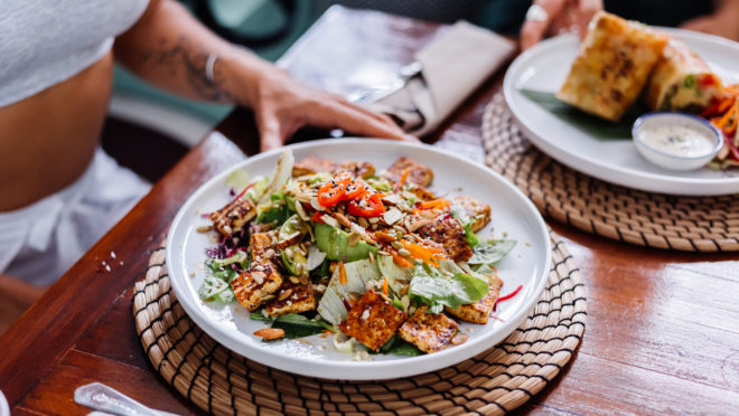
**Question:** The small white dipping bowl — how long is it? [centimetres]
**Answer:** 7.6 centimetres

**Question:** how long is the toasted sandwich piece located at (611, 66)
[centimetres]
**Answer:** 9.3 centimetres

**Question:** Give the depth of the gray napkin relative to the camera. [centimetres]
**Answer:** 91.5 centimetres

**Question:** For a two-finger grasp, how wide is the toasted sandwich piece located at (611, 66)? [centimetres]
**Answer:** 6.6 centimetres

